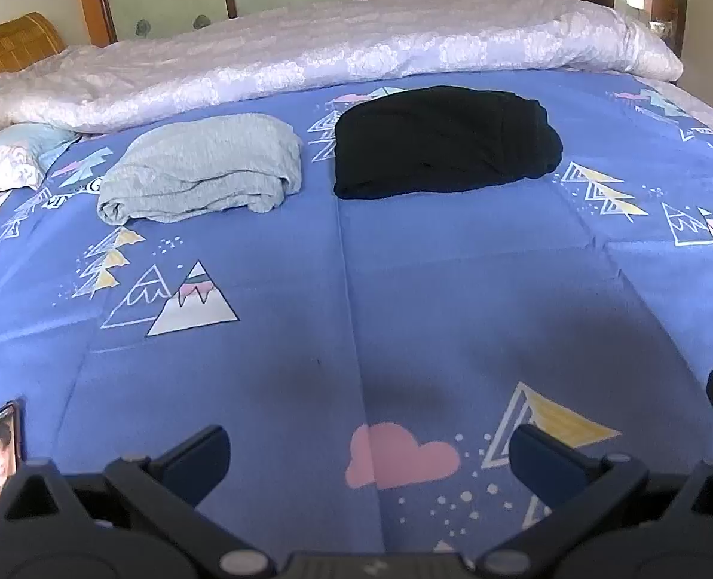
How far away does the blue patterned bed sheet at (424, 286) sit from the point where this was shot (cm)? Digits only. 36.7
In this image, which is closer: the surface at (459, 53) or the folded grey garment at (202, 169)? folded grey garment at (202, 169)
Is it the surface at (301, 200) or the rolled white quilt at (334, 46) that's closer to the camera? surface at (301, 200)
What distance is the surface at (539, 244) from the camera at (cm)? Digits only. 39.4
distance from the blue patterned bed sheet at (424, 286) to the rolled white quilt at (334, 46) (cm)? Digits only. 70.5
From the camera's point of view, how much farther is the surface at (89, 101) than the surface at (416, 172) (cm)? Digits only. 40.3
